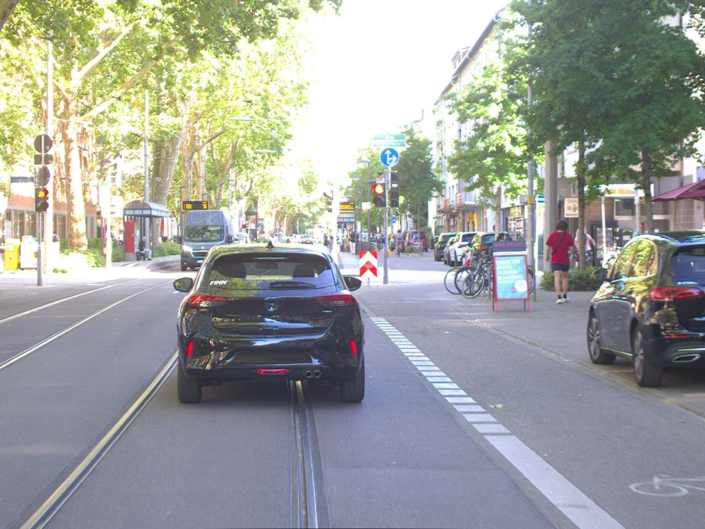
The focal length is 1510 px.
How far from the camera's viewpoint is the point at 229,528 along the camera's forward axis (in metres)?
7.92

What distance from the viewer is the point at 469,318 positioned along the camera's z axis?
2759 cm

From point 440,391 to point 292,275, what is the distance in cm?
263

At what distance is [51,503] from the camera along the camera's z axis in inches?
344

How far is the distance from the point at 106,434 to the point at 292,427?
4.90 ft

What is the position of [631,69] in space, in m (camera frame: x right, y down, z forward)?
(5.59, -3.88, 30.30)

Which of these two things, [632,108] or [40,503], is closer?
[40,503]

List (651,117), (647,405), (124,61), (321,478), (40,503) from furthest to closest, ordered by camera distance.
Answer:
1. (124,61)
2. (651,117)
3. (647,405)
4. (321,478)
5. (40,503)

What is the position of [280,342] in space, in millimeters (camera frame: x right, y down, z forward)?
(-609, 655, 12811)

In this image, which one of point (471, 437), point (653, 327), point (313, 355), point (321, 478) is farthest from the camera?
point (653, 327)

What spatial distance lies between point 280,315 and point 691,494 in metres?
4.66

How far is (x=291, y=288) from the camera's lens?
42.5ft

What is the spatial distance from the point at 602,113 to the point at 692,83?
2311 mm

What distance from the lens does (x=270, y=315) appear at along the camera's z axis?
12.9 meters

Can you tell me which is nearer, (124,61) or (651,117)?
(651,117)

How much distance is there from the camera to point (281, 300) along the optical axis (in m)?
12.9

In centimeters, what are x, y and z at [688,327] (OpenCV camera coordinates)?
(325, 60, 1466)

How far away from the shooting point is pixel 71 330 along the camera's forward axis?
24.1 meters

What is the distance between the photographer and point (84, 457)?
1041 centimetres

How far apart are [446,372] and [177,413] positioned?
4.92 meters

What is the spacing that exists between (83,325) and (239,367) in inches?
511

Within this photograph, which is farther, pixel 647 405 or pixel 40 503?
pixel 647 405

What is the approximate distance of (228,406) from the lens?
1345 centimetres
